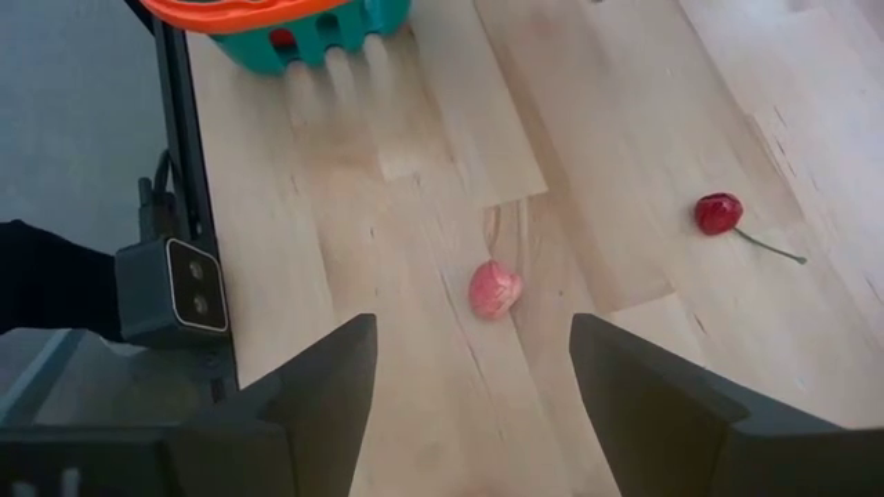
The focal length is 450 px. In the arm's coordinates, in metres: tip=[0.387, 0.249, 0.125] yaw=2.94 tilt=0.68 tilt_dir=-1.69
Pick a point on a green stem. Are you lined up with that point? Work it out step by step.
Green stem: pixel (799, 260)
Spot straight below the gripper: (475, 363)
Offset right in the picture ≈ 0.187 m
Offset up in the picture ≈ 0.058 m
Picture right, in the arm's axes = (cos(yaw), sin(yaw)) = (cos(2.94), sin(2.94)) = (-0.980, 0.200)
Picture up, in the arm's axes = (-sin(yaw), cos(yaw)) = (-0.200, -0.980)
Move = offset right × picture right + offset up × picture up = 0.187 × (-0.980, 0.200) + 0.058 × (-0.200, -0.980) = (-0.195, -0.019) m
Target = tip + move = (0.387, 0.249) + (-0.195, -0.019) = (0.192, 0.230) m
Length of the move = √((-0.195)² + (-0.019)²) = 0.196 m
Lined up (within 0.02 m)? 0.196 ≥ 0.02, so no
